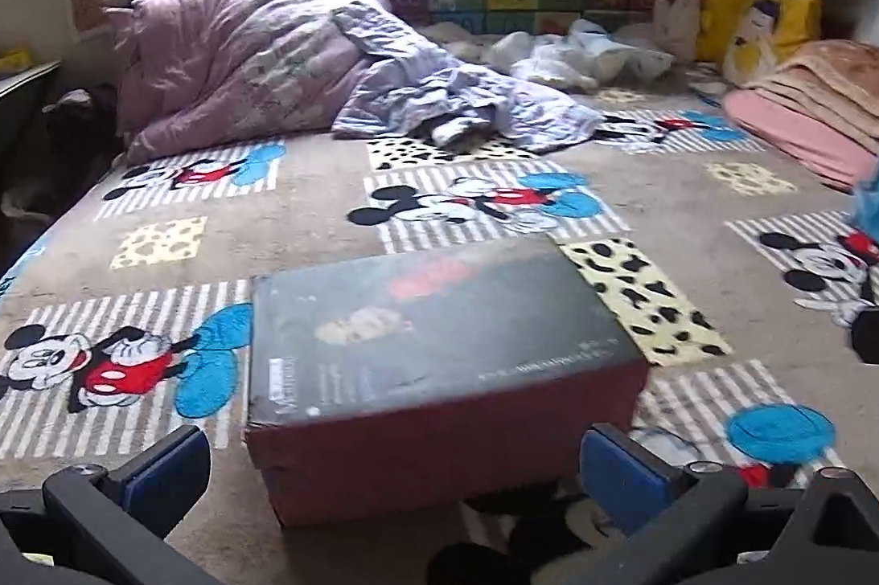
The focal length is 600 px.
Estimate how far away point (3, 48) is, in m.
1.558
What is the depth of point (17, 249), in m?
1.445
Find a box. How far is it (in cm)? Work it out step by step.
Location: (425, 378)
Edge pixels: (249, 406), (633, 343)
Span in pixels = √((633 - 249)² + (406 - 343)²) = 389 px
True span ≈ 27.4 cm
Distance from the camera = focal length · true span / span in pixels = 600 · 27.4 / 389 = 42.3 cm
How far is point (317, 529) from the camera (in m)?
0.422
